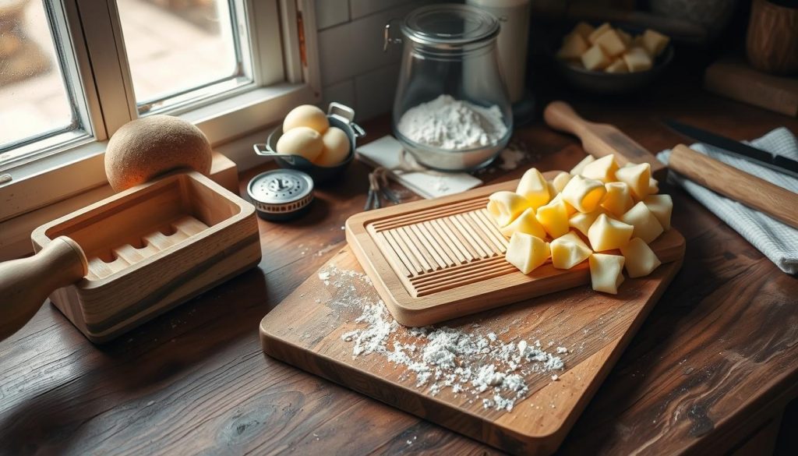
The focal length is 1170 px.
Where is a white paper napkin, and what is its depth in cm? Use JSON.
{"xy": [414, 179], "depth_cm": 124.8}
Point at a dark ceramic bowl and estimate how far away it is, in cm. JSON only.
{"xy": [306, 165], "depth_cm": 121.2}
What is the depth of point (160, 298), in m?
1.049
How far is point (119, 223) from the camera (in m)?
1.099
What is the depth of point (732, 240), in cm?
117.1
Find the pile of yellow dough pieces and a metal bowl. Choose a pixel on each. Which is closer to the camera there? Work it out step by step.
Pile of yellow dough pieces: pixel (584, 219), depth ≈ 109.0 cm
Metal bowl: pixel (612, 78), depth ≈ 136.3 cm
Depths: 109.0 < 136.3
Closer to the camera: pile of yellow dough pieces
